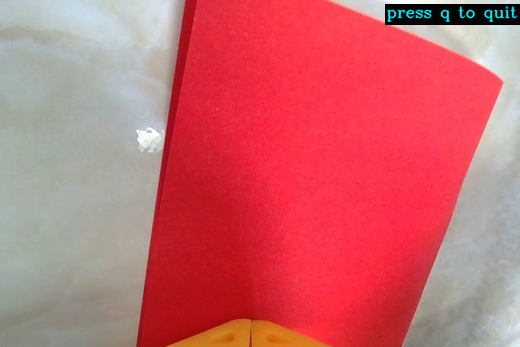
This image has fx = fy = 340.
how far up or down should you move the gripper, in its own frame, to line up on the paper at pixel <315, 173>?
4.2 cm up
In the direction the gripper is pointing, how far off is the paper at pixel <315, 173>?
1.4 cm
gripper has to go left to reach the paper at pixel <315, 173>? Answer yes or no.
No
